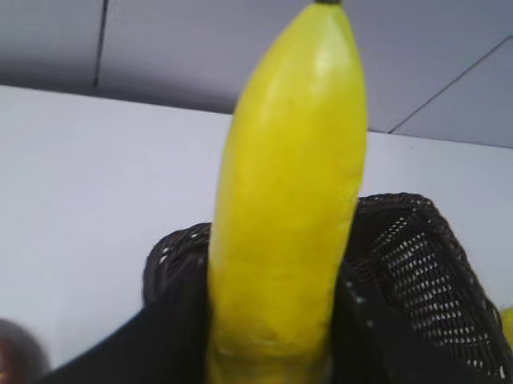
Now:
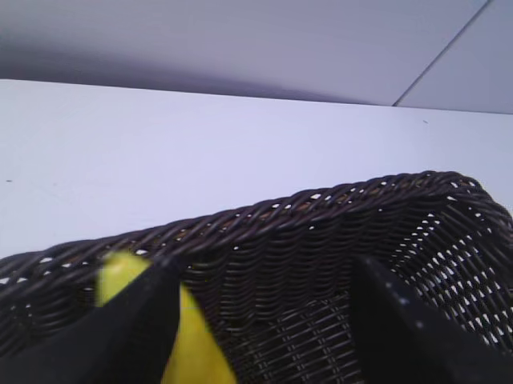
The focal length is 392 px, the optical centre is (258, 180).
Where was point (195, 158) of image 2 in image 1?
hidden
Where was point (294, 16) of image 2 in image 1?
hidden
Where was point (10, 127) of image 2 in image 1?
[138, 149]
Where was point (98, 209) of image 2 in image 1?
[193, 207]
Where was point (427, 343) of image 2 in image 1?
on the gripper
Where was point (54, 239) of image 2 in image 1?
[169, 225]
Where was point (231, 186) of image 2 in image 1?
hidden
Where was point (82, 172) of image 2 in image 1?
[182, 182]
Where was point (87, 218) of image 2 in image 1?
[188, 213]
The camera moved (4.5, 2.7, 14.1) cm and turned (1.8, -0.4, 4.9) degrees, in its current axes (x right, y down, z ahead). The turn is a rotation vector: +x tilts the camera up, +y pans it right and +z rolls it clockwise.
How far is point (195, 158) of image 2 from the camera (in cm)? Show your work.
Match in image 1: hidden, so can't triangulate
Estimated depth ≈ 31.2 cm
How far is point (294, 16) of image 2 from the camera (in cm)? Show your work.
Match in image 1: hidden, so can't triangulate
Estimated depth ≈ 35.3 cm
